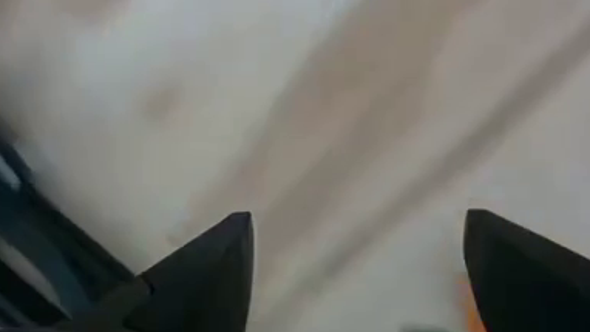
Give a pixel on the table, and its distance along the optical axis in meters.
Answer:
(357, 227), 0.282 meters

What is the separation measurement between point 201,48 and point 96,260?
136 mm

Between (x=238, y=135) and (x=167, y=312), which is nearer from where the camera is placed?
(x=167, y=312)

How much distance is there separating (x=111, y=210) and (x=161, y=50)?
100mm

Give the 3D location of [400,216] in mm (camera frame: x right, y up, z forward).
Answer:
(59, -28, 277)

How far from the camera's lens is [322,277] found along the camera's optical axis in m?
0.293

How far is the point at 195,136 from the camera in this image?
10.96 inches

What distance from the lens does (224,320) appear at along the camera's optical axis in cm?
8.5

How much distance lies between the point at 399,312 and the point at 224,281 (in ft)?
0.761

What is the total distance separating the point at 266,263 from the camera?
0.968ft

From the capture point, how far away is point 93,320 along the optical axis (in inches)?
2.48

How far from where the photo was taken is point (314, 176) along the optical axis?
277mm

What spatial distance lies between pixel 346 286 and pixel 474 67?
14.2 centimetres

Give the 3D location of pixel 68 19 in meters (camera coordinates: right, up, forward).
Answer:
(-0.121, 0.079, 0.268)

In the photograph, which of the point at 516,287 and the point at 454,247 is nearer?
the point at 516,287

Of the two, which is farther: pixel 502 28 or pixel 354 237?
pixel 354 237

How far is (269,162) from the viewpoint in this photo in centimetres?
27.7

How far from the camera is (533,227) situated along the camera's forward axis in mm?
270
